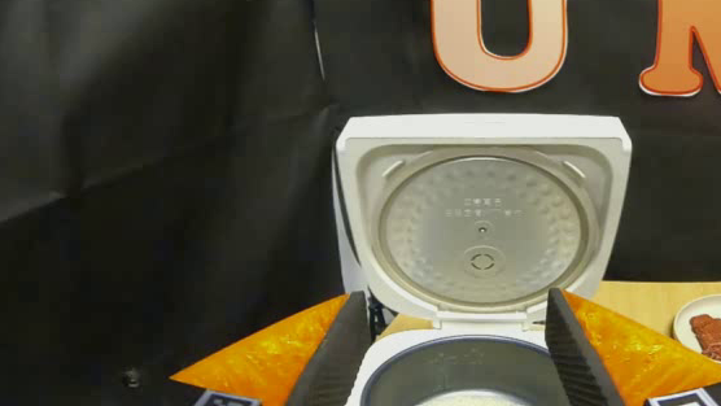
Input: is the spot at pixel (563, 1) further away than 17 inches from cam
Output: yes
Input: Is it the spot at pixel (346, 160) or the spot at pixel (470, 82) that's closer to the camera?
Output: the spot at pixel (346, 160)
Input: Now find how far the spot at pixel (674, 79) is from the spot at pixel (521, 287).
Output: 19.8 inches
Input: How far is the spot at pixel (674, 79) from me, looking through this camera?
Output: 20.2 inches
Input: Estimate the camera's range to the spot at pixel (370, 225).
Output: 15.2 inches
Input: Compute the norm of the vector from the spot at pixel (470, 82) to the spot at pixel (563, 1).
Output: 10.5 inches
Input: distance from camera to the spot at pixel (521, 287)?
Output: 14.8 inches
